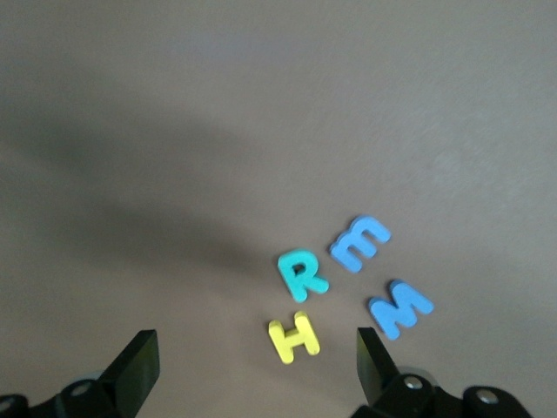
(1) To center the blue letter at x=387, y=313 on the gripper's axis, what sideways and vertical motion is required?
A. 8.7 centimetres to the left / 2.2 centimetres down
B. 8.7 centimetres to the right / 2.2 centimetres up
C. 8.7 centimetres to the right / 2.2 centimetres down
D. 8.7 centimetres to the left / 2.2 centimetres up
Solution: C. 8.7 centimetres to the right / 2.2 centimetres down
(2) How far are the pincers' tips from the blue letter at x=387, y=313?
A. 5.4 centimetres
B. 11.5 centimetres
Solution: B. 11.5 centimetres
